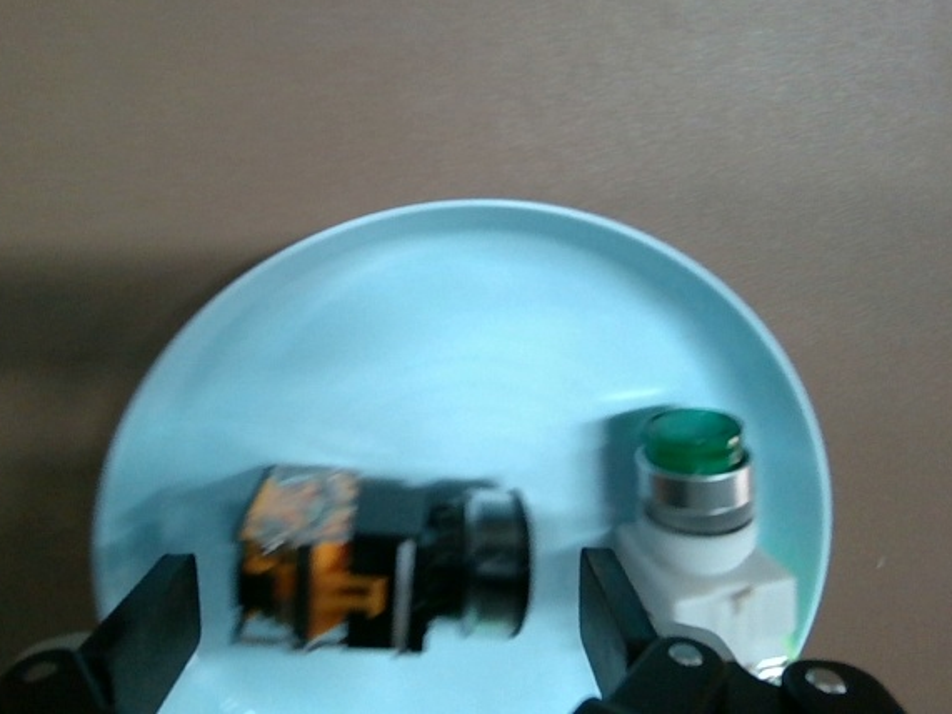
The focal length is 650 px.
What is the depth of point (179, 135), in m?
0.152
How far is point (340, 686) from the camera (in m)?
0.182
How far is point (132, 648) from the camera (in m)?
0.118
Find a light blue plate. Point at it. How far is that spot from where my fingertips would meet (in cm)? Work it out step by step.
Where the fingertips would meet: pixel (394, 564), depth: about 16.4 cm
Light blue plate: pixel (492, 339), depth: about 16.5 cm
Forward = object depth - fingertip depth = 16.5 - 16.4 = 0.1 cm
Right of the fingertips: about 2.5 cm
Down from the fingertips: about -5.7 cm
Total distance = sqrt(forward^2 + right^2 + down^2) = sqrt(0.1^2 + 2.5^2 + (-5.7)^2) = 6.2 cm
